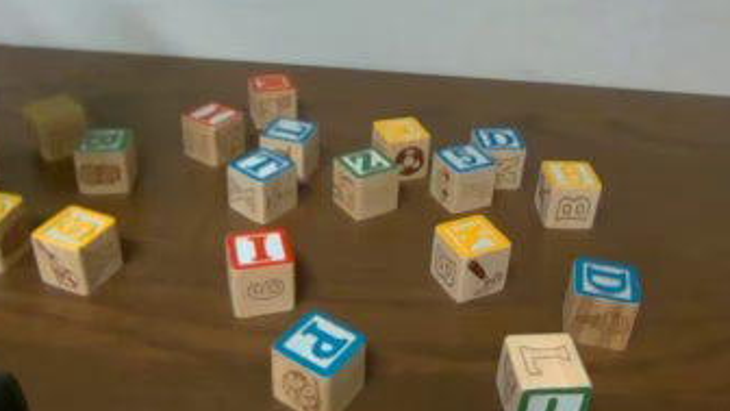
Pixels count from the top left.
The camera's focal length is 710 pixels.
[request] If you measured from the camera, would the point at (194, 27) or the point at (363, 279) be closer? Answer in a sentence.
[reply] The nearer one is the point at (363, 279).
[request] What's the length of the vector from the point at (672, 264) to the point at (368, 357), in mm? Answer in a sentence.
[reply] I'd say 194 mm.
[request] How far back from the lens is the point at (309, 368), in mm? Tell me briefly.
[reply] 287 mm, roughly.
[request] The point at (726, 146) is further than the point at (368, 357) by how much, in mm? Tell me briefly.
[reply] Around 195 mm, I think.
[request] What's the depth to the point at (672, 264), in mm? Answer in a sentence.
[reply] The depth is 405 mm.
